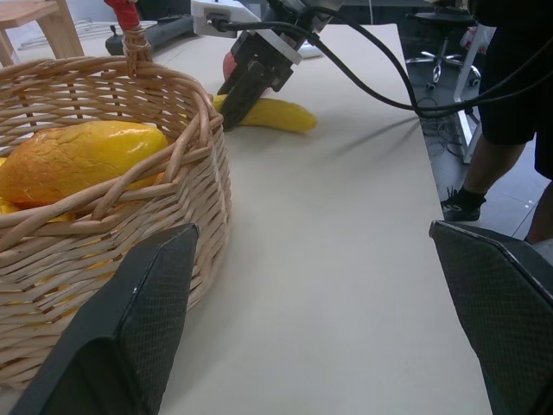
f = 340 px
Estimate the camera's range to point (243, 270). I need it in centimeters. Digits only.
22.5

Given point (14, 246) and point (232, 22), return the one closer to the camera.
point (14, 246)

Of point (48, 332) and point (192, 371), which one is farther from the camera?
point (192, 371)

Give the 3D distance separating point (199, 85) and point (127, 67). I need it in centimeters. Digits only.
7.2

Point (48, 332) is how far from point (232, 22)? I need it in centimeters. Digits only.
27.1

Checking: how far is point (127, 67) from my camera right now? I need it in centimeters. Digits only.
25.6

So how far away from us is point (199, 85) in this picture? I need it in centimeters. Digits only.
22.6

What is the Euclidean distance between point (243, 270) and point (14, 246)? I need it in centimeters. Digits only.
13.0

